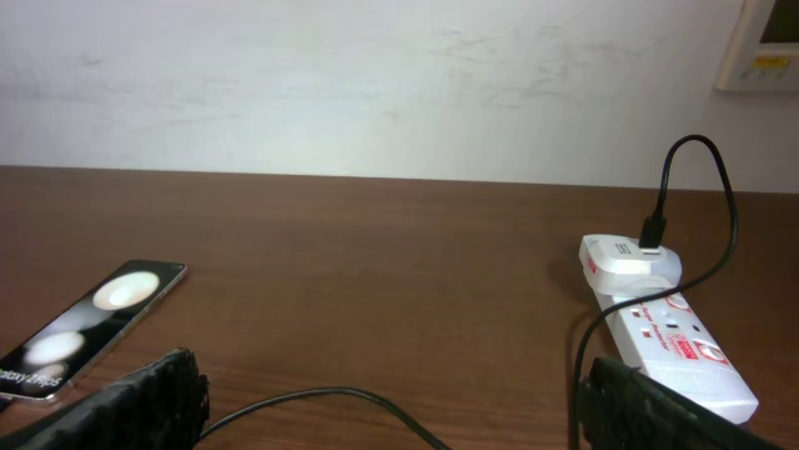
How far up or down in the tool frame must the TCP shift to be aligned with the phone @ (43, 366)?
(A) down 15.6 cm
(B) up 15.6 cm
A
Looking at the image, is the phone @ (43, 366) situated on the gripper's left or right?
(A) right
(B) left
B
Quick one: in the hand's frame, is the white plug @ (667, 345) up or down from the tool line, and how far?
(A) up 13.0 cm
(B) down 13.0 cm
B
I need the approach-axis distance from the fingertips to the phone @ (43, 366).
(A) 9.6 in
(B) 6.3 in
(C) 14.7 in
B
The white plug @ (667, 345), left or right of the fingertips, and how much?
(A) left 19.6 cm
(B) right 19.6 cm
B
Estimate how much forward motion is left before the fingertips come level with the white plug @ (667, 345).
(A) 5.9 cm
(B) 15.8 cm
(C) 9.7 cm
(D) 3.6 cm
B
